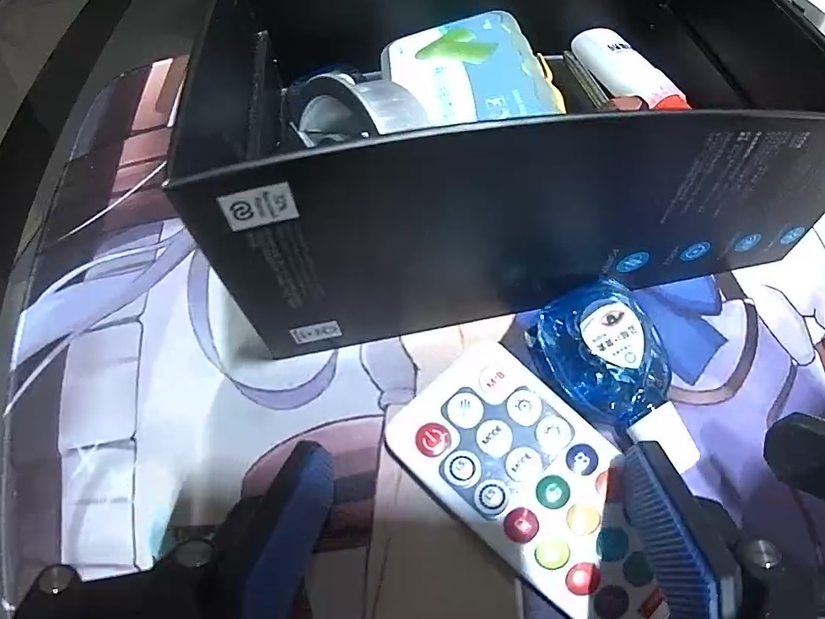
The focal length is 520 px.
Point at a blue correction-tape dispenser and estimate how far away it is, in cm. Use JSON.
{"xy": [595, 344], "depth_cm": 12.6}
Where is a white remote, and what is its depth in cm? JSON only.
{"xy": [496, 447], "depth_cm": 12.8}
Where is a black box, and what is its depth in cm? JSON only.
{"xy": [379, 237], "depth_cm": 9.8}
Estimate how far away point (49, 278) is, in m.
0.140
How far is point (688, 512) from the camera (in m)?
0.087
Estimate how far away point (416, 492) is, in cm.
12.3
